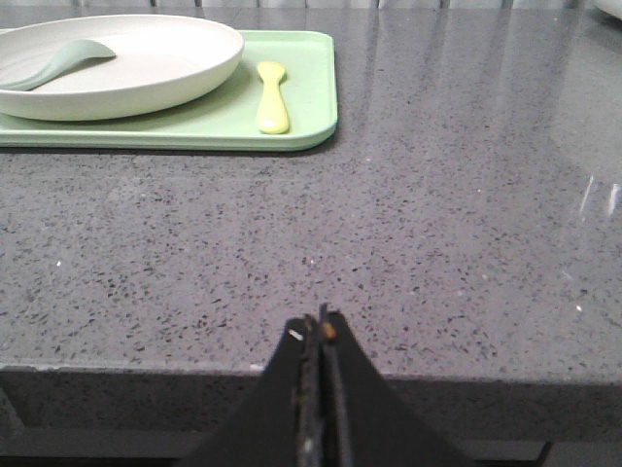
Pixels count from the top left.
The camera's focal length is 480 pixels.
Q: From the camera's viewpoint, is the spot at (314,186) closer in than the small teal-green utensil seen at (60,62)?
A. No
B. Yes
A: B
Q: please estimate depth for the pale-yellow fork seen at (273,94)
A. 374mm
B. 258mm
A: A
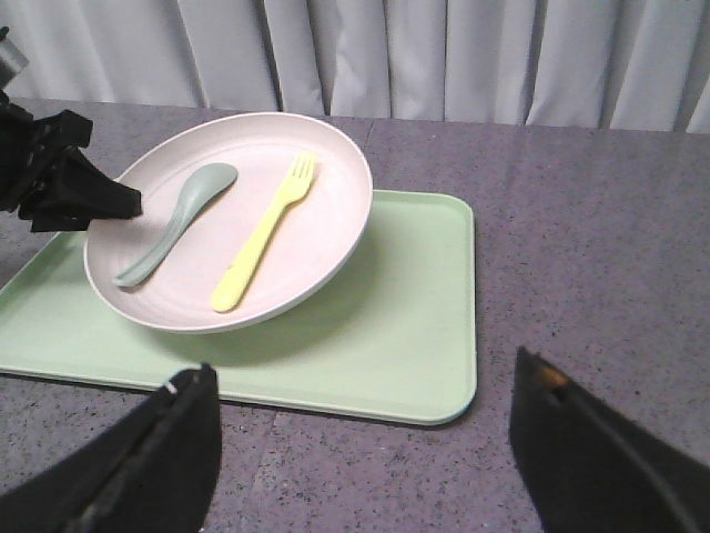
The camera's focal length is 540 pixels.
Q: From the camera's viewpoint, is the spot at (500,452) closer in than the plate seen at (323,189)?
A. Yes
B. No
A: A
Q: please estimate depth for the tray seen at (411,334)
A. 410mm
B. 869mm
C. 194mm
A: A
